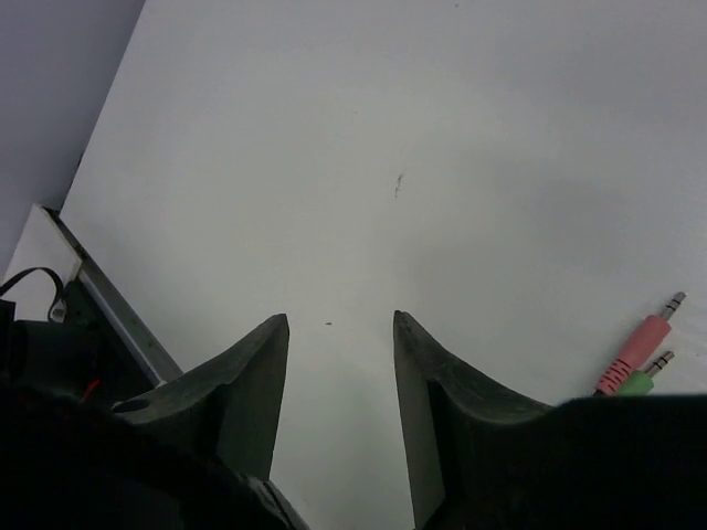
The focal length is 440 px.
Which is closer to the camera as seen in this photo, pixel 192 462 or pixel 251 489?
pixel 192 462

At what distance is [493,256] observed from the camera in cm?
20.1

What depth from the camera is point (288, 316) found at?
26.9 centimetres

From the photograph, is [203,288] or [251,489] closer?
[251,489]

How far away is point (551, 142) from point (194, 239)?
26.3 cm

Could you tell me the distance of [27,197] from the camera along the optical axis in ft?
1.799

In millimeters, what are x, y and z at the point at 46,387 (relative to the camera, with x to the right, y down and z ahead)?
(-249, 96, 348)

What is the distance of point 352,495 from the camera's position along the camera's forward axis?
0.220 meters

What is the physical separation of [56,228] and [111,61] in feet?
0.726

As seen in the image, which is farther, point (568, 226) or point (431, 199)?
point (431, 199)

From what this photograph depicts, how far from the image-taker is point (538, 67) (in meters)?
0.205

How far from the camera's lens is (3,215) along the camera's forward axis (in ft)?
1.778

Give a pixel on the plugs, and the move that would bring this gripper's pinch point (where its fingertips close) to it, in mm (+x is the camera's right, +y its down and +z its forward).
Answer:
[643,338], offset (111, 7, 10)

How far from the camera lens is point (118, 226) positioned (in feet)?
1.387

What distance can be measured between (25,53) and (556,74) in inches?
22.43

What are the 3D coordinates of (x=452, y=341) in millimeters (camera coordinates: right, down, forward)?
(45, 34, 205)

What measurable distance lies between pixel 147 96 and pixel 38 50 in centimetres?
17.9

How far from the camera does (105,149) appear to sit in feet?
1.559
